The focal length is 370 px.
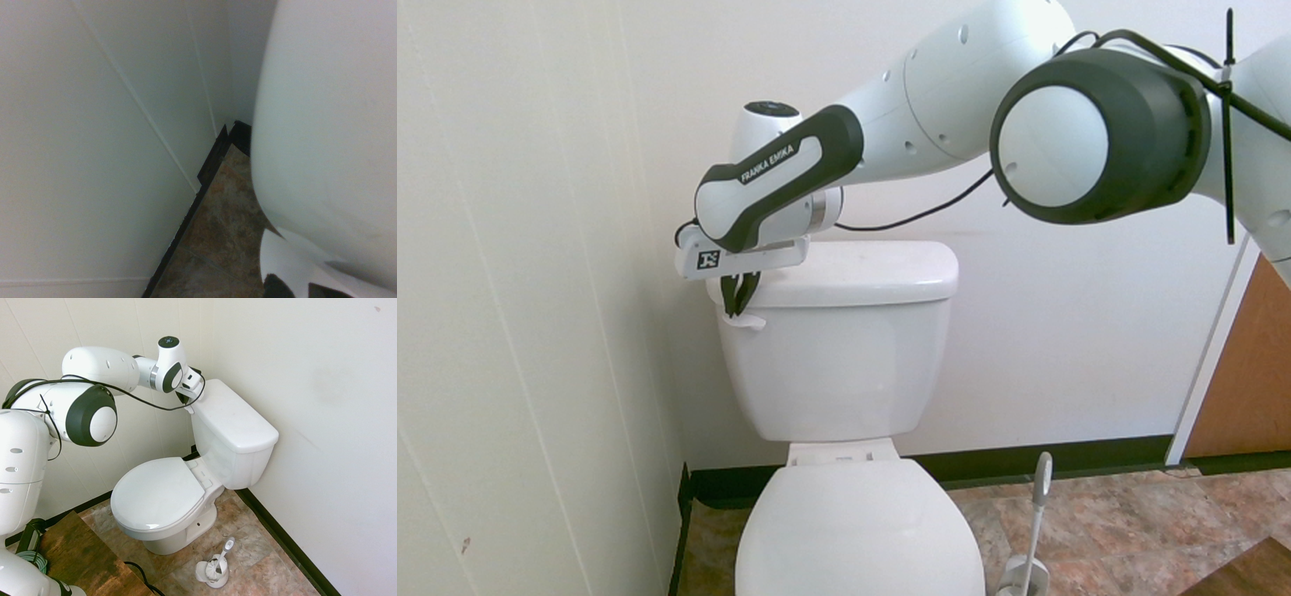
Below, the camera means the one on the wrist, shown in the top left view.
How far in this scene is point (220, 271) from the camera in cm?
74.4

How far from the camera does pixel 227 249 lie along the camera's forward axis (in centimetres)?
75.5

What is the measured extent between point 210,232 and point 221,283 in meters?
0.10

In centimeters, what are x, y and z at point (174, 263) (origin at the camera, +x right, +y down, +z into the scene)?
(-4.7, 22.6, 75.0)

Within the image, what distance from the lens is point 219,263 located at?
2.454 feet

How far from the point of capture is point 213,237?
762 mm

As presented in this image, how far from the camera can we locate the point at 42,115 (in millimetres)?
269

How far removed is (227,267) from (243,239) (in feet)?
0.21

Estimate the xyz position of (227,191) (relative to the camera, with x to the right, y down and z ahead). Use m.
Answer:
(0.062, 0.088, 0.785)

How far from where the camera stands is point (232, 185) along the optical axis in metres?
0.79

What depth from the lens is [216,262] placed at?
2.457ft

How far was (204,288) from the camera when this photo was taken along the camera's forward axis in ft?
2.42

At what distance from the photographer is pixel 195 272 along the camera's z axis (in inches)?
29.31

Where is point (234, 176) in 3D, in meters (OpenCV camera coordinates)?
(0.076, 0.055, 0.793)
